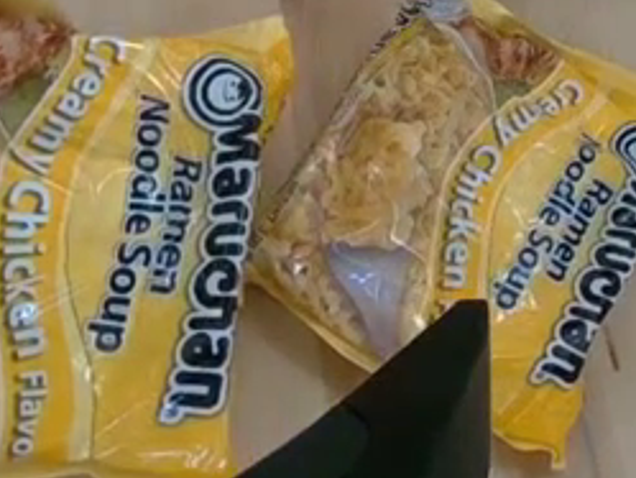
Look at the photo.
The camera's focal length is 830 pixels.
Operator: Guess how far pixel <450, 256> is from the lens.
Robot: 238 mm
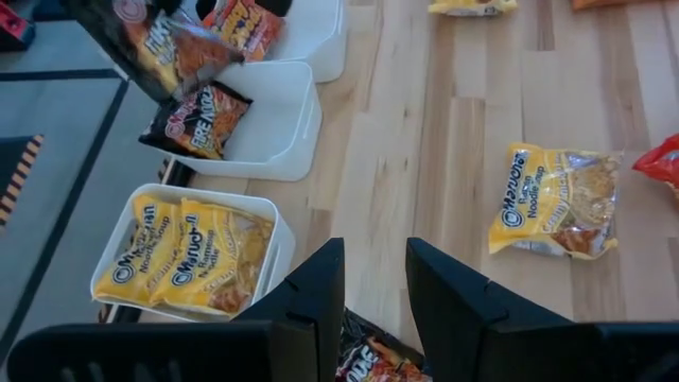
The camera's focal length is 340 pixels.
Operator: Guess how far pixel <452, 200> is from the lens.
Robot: 407 mm
